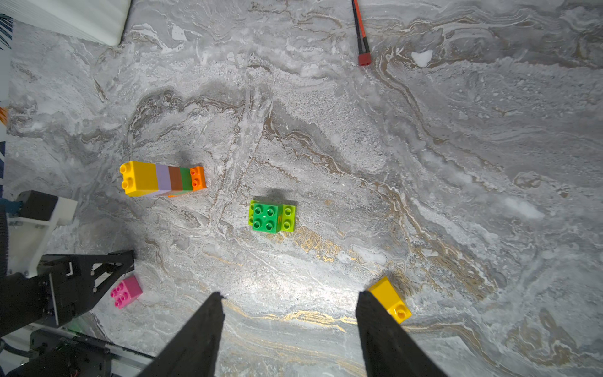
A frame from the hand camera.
How far would my fingertips travel in a straight line to get to the yellow brick at (384, 292)? I need it in centimeters. Round it.
Something like 18 cm.
